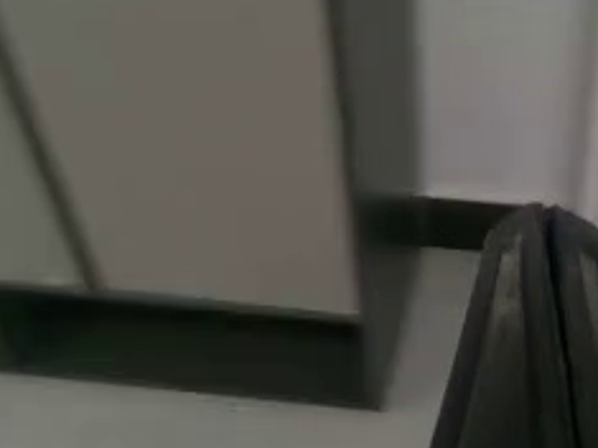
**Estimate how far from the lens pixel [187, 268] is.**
around 79.9 cm

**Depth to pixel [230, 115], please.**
around 67.4 cm

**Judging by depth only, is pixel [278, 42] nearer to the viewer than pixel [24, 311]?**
yes

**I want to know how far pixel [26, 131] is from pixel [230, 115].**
around 18.5 cm

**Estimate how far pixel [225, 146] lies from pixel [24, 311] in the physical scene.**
around 40.3 cm

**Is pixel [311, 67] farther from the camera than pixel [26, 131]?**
no

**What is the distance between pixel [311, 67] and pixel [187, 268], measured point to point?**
around 25.9 cm

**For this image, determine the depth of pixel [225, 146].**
around 69.5 cm

